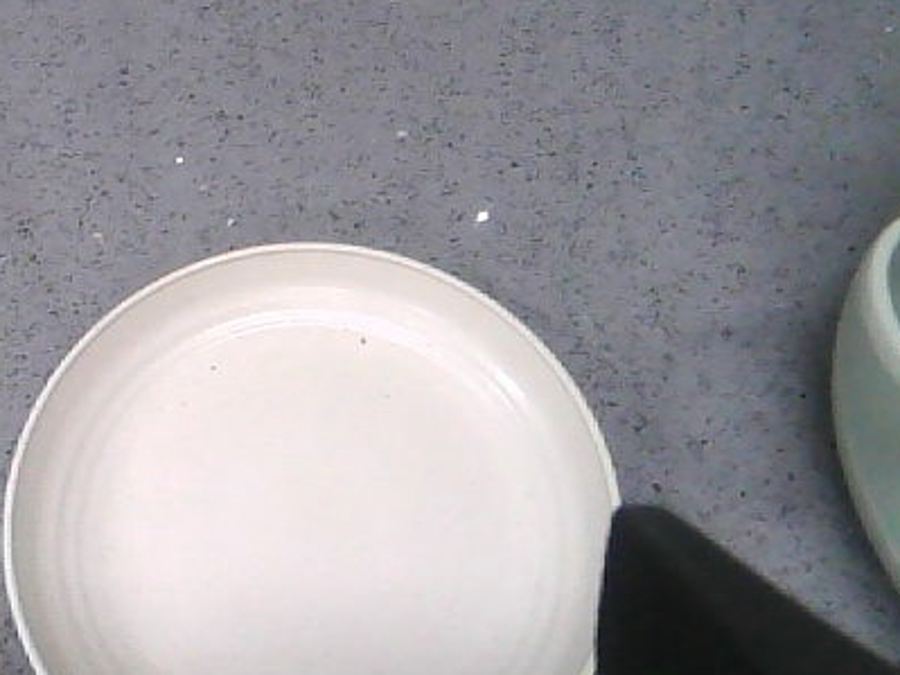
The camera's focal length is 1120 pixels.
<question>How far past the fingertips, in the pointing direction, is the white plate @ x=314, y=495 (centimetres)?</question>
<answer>22.6 centimetres along the approach axis.</answer>
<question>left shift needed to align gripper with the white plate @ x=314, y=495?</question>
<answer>no</answer>
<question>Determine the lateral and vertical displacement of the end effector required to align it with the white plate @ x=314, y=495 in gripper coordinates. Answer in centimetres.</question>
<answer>You'd move 1.3 centimetres right and 12.4 centimetres down.</answer>
